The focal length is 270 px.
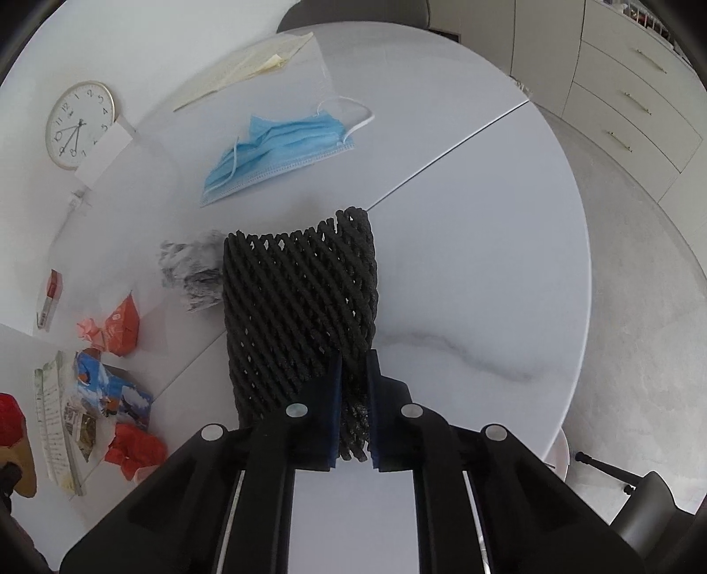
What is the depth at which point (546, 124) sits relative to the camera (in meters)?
0.19

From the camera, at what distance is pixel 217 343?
183mm

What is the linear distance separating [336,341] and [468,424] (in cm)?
8.9

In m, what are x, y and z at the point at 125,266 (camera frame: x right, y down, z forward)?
(-0.286, -0.032, 0.253)

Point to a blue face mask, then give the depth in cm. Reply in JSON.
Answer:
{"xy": [278, 149], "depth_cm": 21.4}

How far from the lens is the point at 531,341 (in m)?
0.14

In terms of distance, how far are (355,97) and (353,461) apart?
33.8 cm

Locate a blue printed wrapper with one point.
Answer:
(110, 392)

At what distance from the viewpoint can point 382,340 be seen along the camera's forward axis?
0.16 m

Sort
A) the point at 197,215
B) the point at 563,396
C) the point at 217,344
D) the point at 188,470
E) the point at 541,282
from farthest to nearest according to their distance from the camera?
the point at 197,215, the point at 217,344, the point at 541,282, the point at 563,396, the point at 188,470

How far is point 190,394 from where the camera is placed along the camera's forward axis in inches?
6.86

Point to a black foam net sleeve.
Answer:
(300,304)

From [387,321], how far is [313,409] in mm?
90

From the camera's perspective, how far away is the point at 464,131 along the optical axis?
0.20 m

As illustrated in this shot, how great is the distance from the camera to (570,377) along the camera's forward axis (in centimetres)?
12.2

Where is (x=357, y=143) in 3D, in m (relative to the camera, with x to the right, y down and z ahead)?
(0.004, -0.134, 0.220)

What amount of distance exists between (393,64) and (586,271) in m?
0.34

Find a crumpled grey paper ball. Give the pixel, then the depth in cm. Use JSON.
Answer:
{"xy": [190, 274], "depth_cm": 16.2}

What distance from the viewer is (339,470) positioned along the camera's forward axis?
0.14 m

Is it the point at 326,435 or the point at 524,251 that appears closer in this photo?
the point at 326,435

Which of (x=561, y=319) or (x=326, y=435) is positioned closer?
(x=326, y=435)
